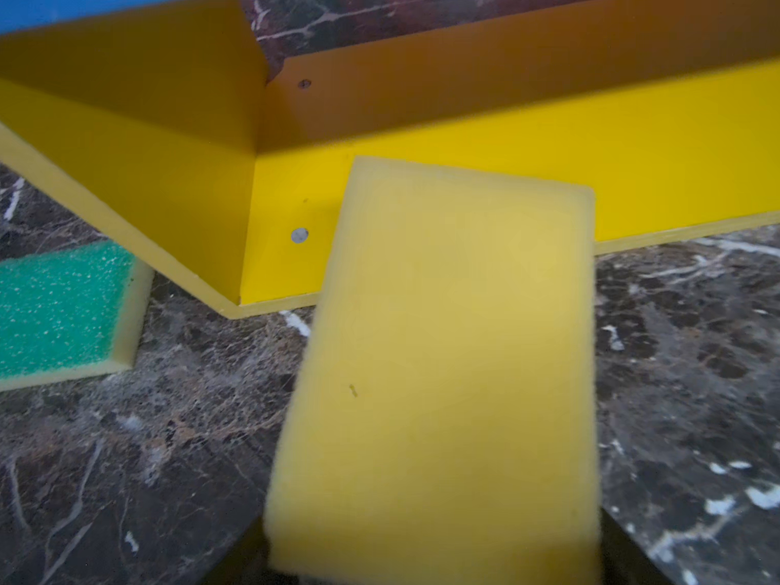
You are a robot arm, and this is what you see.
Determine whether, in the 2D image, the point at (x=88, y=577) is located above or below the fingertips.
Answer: Below.
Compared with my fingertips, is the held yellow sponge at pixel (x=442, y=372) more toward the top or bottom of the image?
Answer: Top.
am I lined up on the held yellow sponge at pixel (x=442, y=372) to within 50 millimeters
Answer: Yes.
